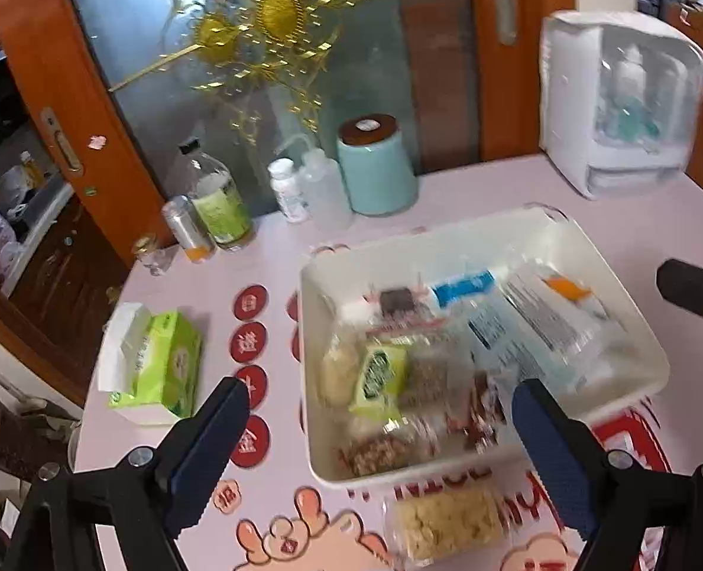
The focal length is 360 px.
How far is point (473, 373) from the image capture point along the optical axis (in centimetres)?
31.9

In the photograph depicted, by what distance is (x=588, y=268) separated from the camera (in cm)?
33.9

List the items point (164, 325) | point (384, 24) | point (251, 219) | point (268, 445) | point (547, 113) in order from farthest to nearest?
point (251, 219) > point (547, 113) > point (384, 24) > point (164, 325) > point (268, 445)

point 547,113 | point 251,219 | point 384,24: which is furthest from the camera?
point 251,219

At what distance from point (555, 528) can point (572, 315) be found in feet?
0.644

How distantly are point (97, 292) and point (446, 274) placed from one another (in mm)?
1510

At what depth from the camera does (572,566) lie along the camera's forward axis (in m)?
0.203

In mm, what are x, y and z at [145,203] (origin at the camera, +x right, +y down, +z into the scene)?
(-386, -152, 591)

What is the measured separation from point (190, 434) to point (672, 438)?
0.422m

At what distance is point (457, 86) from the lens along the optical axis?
0.542 meters

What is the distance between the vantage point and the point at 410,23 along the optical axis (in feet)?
1.503

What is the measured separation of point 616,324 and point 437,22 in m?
0.505

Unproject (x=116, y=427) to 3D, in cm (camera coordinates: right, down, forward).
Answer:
(-33.5, 19.8, 40.9)

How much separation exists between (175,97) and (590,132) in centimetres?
64.1

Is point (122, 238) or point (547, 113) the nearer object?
point (547, 113)

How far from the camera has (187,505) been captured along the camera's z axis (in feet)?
0.227

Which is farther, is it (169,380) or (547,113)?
(547,113)

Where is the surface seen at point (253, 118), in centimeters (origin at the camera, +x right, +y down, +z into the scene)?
(-16.9, -27.9, 55.2)

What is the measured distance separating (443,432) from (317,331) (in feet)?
0.534

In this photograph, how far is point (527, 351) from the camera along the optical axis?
292 millimetres

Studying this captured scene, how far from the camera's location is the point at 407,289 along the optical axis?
0.433 m

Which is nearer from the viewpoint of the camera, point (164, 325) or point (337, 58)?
point (164, 325)

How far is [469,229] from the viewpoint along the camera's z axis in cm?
39.1
